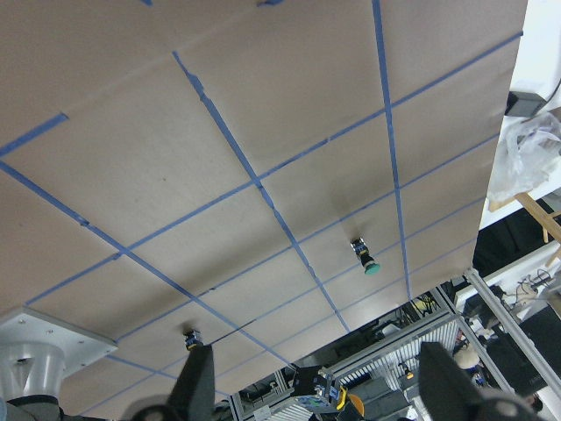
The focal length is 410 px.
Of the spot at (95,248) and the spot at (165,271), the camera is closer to the spot at (95,248).
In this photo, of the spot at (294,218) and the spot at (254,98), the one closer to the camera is the spot at (254,98).
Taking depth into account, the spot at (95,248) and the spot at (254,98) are 341 mm apart.
